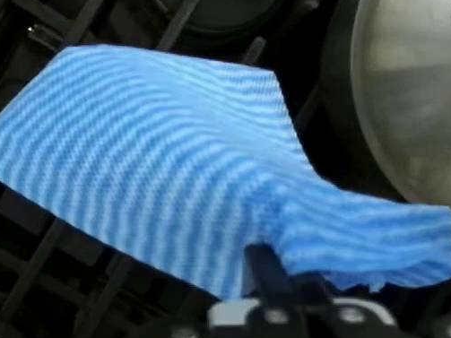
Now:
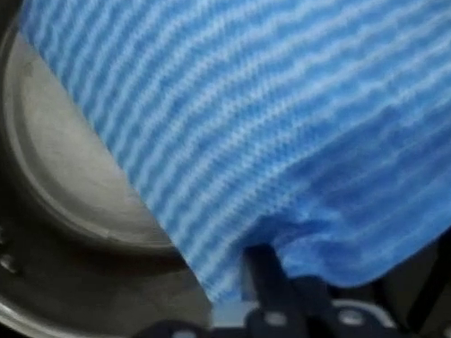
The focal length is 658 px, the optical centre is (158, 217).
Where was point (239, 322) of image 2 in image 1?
on the gripper
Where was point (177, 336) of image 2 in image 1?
on the gripper
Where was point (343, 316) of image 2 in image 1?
on the gripper
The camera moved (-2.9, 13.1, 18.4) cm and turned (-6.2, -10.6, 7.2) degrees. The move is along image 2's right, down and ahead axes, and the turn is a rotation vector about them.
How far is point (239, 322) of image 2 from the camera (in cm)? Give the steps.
Same point in image 1: it moves with the camera, so can't triangulate
Estimated depth ≈ 13.2 cm
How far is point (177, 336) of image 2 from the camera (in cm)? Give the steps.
Same point in image 1: it moves with the camera, so can't triangulate
Estimated depth ≈ 11.9 cm
